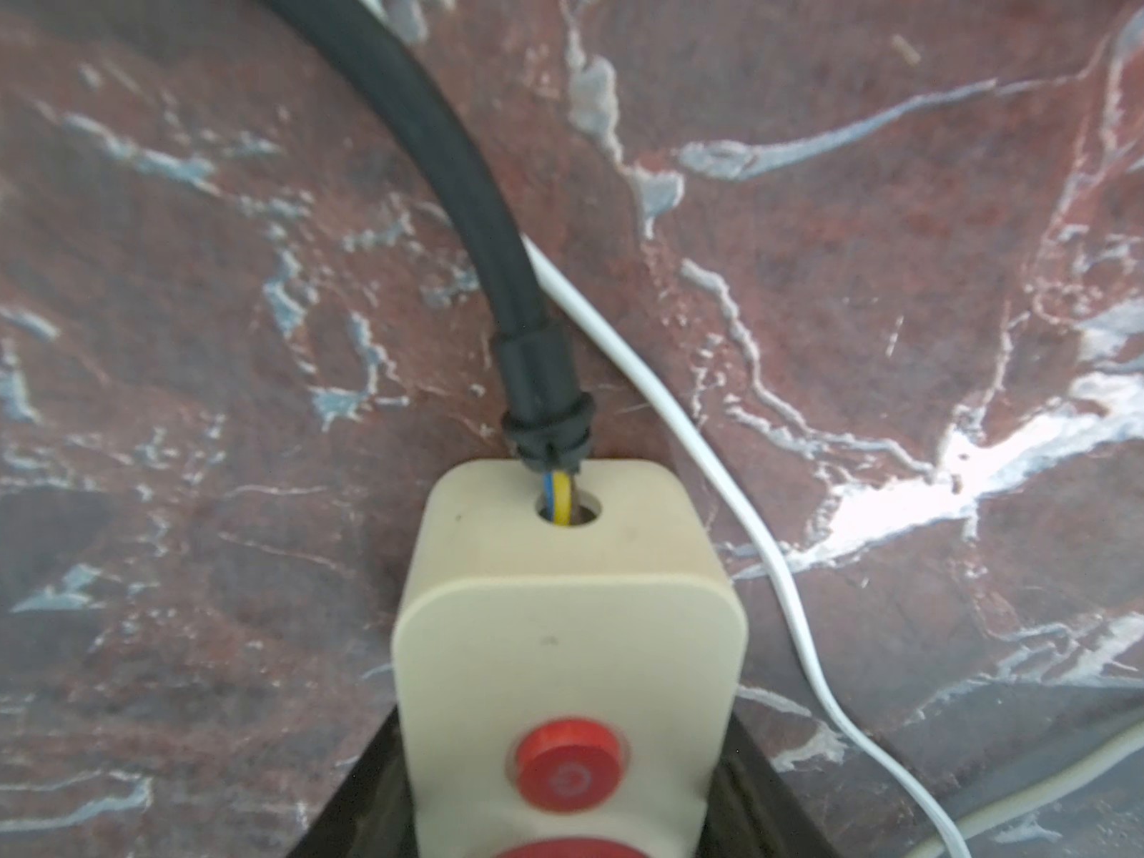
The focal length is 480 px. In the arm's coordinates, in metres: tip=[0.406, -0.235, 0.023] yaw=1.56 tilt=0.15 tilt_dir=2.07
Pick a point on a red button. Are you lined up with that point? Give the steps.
Red button: at (570, 773)
Going straight down, the gripper lands at: (557, 699)
Error right in the picture ≈ -0.001 m
Error up in the picture ≈ 0.016 m, ignoring height (the point only appears below the landing spot because of the viewpoint)
Picture right, in the arm's axes = (cos(yaw), sin(yaw)) = (cos(1.56), sin(1.56)) = (0.011, 1.000)
Picture up, in the arm's axes = (-sin(yaw), cos(yaw)) = (-1.000, 0.011)
Move = error right · picture right + error up · picture up = -0.001 · (0.011, 1.000) + 0.016 · (-1.000, 0.011) = (-0.016, -0.001) m
Goal = tip + move = (0.406, -0.235) + (-0.016, -0.001) = (0.390, -0.236) m
Length of the move = √((-0.016)² + (-0.001)²) = 0.016 m
Lined up (within 0.02 m)? 0.016 < 0.02, so yes
